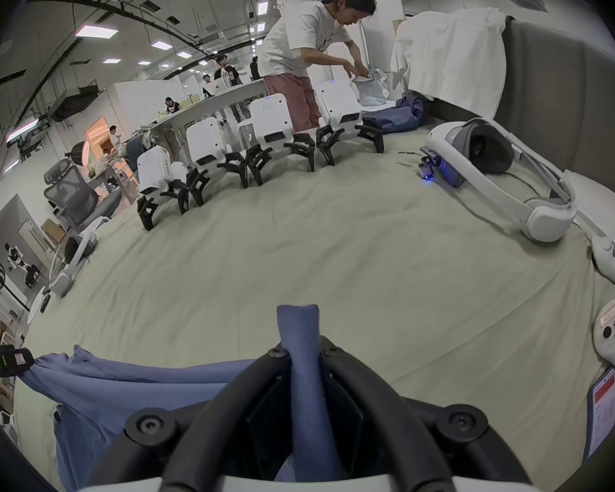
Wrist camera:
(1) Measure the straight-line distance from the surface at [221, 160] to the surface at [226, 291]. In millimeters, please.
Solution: Approximately 346 mm.
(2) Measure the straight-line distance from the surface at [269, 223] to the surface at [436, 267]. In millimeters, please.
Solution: Approximately 253 mm.
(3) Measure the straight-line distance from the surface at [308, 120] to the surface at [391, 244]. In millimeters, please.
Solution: Approximately 1148 mm.
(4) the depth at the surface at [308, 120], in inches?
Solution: About 44.0 in.
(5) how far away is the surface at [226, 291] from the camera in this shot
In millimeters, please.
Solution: Maybe 258 mm.
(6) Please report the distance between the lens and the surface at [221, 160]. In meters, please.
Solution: 0.455 m from the camera.
